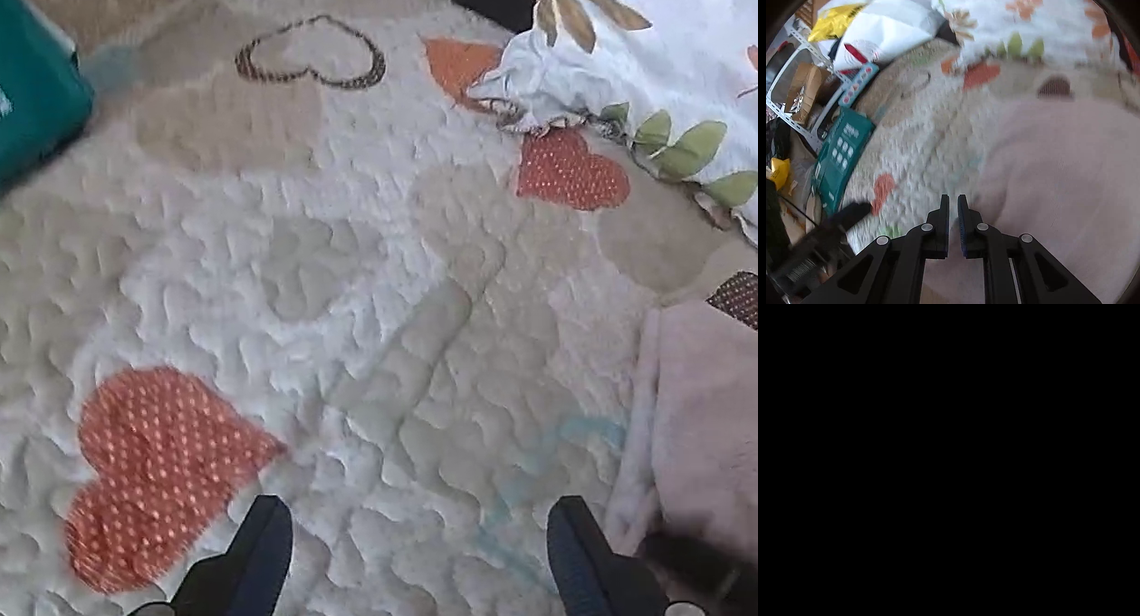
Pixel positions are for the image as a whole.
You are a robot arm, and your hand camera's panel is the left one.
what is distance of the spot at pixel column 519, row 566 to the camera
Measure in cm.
Roughly 19.8 cm.
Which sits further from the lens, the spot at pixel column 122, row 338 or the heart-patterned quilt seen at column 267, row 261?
The heart-patterned quilt seen at column 267, row 261.
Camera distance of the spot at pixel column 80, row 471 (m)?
Roughly 0.186 m.
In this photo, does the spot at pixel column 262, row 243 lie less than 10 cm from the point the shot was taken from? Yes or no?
No.
